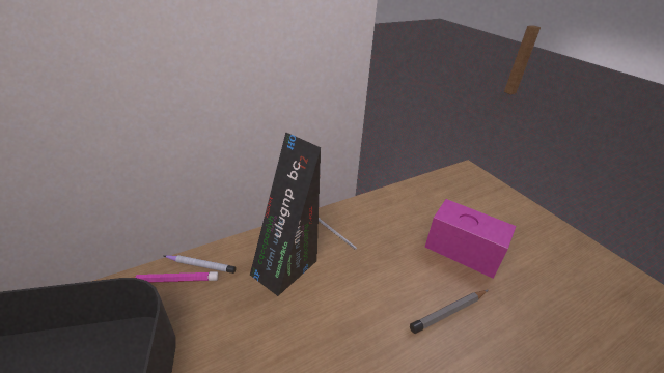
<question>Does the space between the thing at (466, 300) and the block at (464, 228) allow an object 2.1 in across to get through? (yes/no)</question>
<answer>No</answer>
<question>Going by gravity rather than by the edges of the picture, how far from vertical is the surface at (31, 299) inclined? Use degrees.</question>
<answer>Around 0°</answer>
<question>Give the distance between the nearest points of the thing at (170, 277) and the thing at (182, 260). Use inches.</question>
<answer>Around 0.2 in</answer>
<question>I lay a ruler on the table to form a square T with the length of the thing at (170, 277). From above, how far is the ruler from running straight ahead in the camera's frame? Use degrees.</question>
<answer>Around 5°</answer>
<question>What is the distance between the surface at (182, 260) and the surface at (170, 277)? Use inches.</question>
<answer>Around 1.1 in</answer>
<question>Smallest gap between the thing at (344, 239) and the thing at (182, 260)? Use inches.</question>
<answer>Around 4.2 in</answer>
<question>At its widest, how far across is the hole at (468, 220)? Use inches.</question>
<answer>Around 0.9 in</answer>
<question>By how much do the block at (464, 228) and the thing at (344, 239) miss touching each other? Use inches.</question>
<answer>Around 3.5 in</answer>
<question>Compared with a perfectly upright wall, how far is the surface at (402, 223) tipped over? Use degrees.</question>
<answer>Around 90°</answer>
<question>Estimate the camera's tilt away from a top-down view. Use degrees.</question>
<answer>Around 54°</answer>
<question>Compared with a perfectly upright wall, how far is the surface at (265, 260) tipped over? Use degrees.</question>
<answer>Around 23°</answer>
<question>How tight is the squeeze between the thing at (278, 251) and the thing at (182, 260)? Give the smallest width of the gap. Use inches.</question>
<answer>Around 0.7 in</answer>
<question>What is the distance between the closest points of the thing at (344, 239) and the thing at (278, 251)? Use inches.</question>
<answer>Around 1.3 in</answer>
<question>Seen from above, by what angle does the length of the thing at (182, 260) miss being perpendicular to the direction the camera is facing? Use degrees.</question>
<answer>Around 11°</answer>
